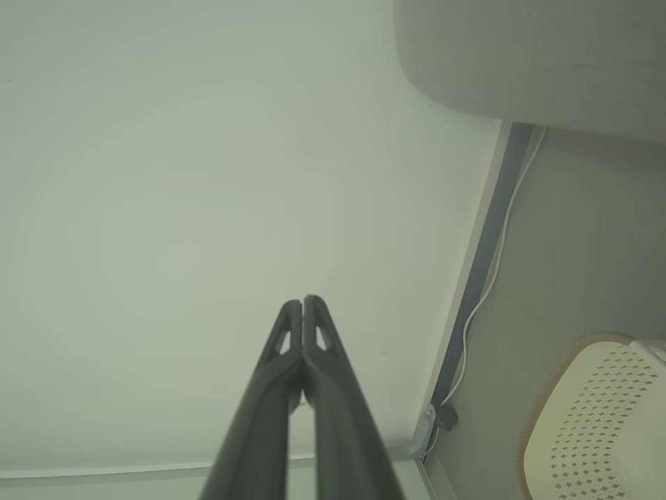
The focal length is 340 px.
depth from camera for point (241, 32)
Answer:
~55.2 centimeters
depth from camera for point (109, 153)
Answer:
~56.1 centimeters
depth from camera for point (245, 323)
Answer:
~73.6 centimeters
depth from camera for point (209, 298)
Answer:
~69.7 centimeters
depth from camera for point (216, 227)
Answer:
~64.8 centimeters
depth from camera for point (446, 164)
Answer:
~71.5 centimeters
